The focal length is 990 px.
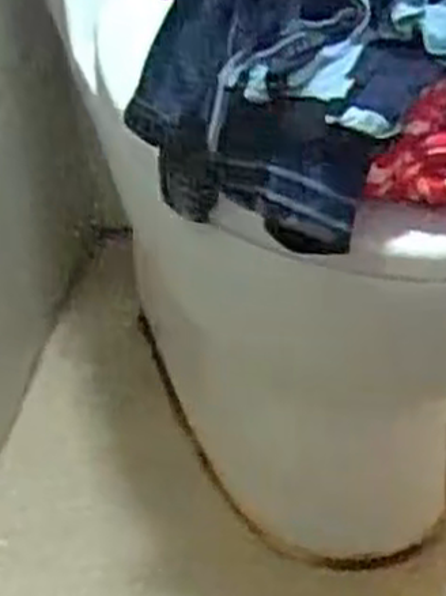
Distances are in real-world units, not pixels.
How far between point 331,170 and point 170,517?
531mm

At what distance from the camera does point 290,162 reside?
0.60 m

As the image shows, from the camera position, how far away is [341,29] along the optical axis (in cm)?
59.6

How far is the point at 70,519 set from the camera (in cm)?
98.4

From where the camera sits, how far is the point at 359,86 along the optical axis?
0.58 metres

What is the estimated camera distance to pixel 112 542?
97.0 cm

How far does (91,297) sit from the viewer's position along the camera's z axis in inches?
47.45

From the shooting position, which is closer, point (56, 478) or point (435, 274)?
point (435, 274)

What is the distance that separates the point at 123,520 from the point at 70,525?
2.09 inches

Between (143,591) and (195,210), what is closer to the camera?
(195,210)

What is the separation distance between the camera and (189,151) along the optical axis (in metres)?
0.64

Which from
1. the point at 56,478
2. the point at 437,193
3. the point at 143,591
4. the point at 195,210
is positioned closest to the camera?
the point at 437,193

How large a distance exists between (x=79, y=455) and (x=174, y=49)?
530 mm

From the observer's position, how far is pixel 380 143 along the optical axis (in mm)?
585

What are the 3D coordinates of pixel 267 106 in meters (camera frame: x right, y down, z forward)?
(0.027, -0.109, 0.606)

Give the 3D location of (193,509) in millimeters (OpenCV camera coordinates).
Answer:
(-32, 220, 1033)

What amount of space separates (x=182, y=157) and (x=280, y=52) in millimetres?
90

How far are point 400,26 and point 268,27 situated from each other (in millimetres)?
75

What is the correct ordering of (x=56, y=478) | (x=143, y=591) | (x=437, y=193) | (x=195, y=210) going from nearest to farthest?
(x=437, y=193) → (x=195, y=210) → (x=143, y=591) → (x=56, y=478)

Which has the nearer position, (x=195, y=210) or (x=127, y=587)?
(x=195, y=210)

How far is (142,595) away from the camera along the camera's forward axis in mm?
921

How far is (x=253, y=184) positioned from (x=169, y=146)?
58mm

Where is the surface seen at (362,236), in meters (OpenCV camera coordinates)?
(0.083, -0.037, 0.603)
